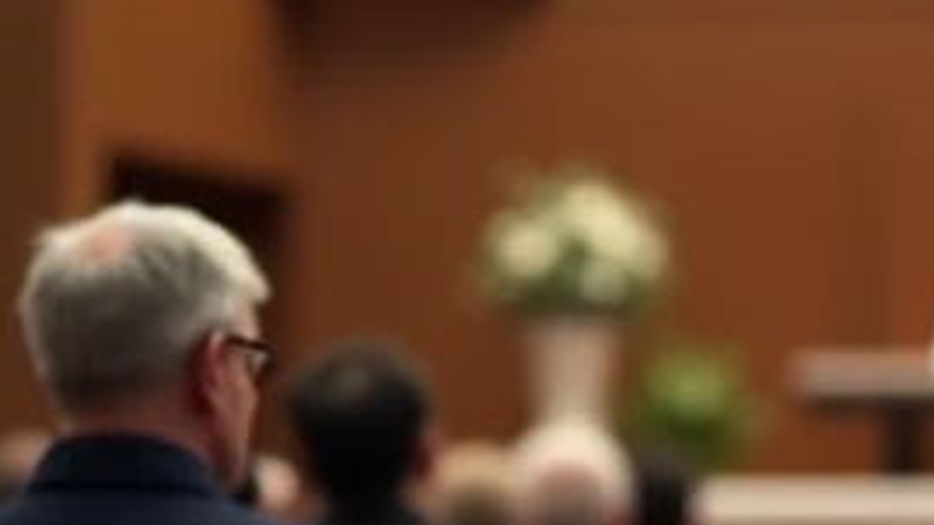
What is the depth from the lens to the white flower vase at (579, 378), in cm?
1121.1
